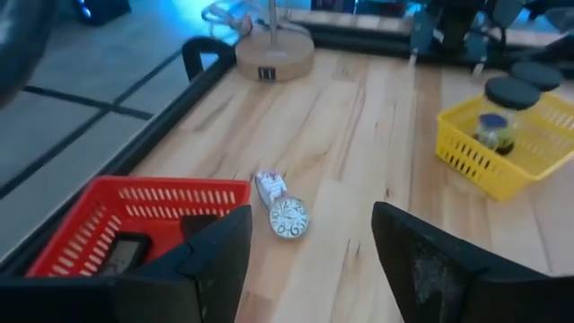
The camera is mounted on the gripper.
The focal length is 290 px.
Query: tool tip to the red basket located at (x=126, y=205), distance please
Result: 24.7 centimeters
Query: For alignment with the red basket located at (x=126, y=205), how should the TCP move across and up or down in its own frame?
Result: Left 17.2 centimeters, down 8.1 centimeters
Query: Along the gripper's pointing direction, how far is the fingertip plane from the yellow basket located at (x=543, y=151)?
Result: 24.0 centimeters
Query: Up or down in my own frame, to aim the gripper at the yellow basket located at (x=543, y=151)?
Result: Down
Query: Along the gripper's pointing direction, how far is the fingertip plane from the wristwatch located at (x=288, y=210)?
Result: 15.3 centimeters
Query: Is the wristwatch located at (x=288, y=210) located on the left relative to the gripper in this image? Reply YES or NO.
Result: YES
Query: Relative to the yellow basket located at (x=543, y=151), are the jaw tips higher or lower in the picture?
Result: Lower
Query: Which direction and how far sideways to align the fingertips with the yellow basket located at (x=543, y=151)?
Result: Right 29.9 centimeters
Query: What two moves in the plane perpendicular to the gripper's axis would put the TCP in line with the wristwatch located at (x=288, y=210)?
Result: Left 1.1 centimeters, down 8.3 centimeters
